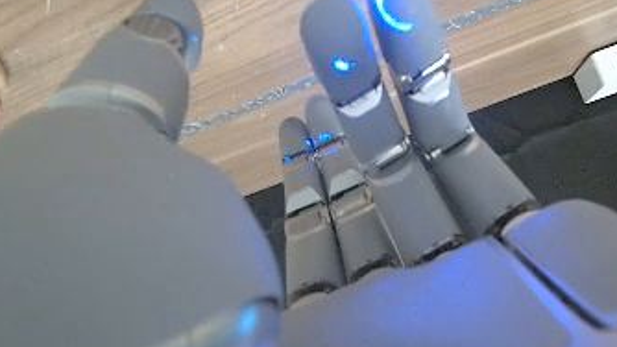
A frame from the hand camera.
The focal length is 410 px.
In this picture, how far from the camera is point (261, 35)?

30.4 cm

Checking: how far is point (497, 72) from point (529, 135)?

13.7 cm

depth from camera for point (573, 102)

54.8 cm

quick q: point (12, 54) farther from cam than point (475, 85)? Answer yes or no.

No

Looking at this photo, would you say point (529, 135) is nearer to the camera than point (263, 202)? Answer yes or no.

Yes

Range to point (497, 72)?

47.5 cm

